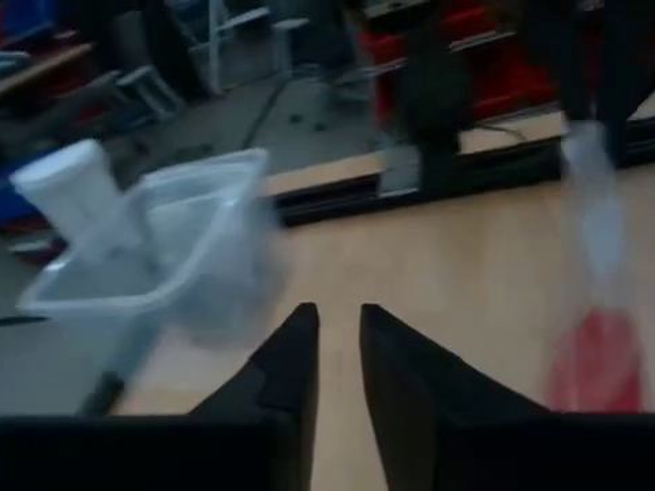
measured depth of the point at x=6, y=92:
290 cm.
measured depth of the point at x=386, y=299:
47 cm.
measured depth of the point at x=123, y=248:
49 cm.
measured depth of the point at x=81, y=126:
346 cm.
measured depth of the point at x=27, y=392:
175 cm.
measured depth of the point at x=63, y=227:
231 cm.
